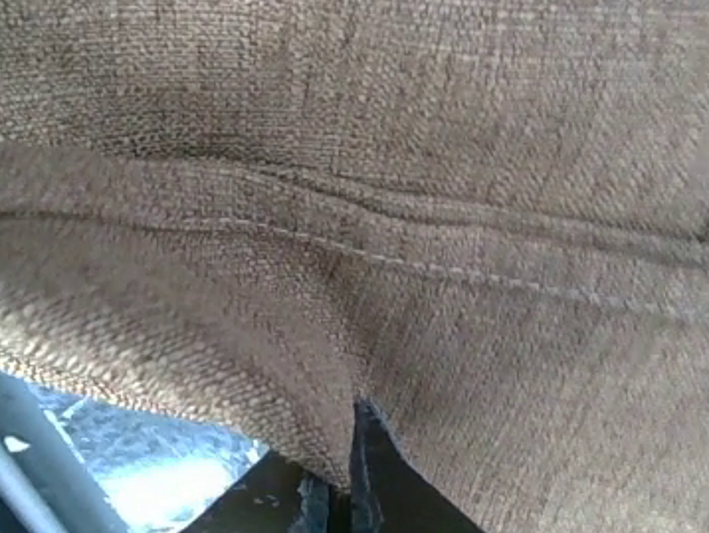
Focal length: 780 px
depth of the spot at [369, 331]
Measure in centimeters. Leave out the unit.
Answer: 13.9
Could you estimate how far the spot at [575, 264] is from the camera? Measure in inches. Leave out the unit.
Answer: 5.3
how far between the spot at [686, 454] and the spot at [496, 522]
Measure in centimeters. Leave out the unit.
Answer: 4.0
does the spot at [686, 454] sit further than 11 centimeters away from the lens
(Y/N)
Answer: Y.
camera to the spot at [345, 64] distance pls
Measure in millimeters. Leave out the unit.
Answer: 127
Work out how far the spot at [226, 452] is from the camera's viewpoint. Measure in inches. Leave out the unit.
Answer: 7.1
